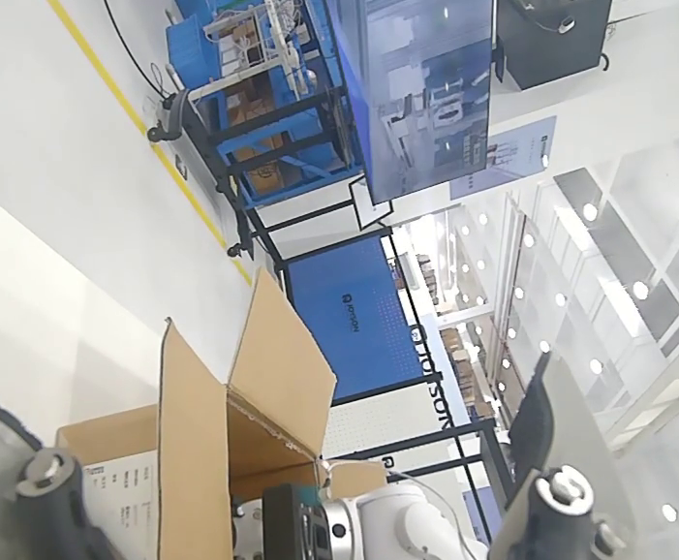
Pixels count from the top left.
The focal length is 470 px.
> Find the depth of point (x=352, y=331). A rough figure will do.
~12 ft.
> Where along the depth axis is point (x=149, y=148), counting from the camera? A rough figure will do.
~8 ft.
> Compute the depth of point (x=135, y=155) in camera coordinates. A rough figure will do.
~7 ft.
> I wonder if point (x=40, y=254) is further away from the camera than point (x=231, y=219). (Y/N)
N.
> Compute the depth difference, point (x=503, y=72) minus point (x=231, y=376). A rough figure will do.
~11 ft.
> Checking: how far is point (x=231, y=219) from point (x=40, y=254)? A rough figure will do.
~10 ft.
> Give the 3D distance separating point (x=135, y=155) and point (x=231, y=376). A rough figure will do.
~7 ft.
